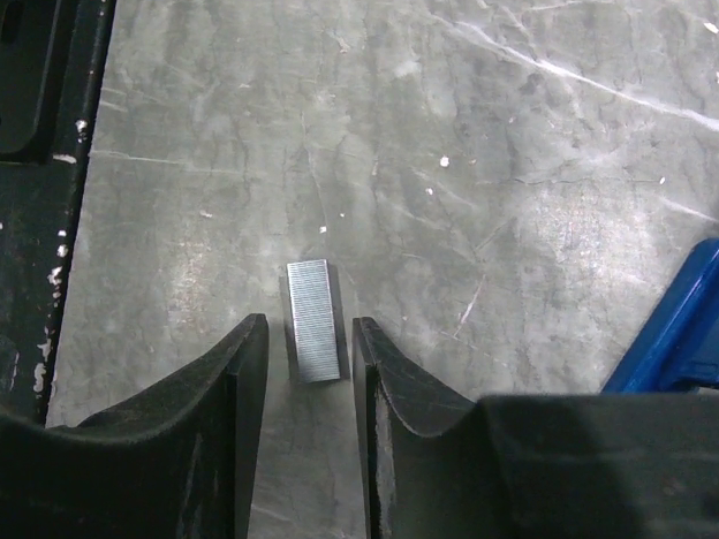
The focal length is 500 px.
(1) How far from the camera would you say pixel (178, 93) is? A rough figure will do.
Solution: 16 cm
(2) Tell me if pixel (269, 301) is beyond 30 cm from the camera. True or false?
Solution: False
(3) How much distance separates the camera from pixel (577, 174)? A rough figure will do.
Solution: 16 cm
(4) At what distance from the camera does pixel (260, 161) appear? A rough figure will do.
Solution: 16 cm
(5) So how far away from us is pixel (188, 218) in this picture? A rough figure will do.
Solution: 16 cm
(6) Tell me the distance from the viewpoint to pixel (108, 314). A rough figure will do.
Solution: 15 cm
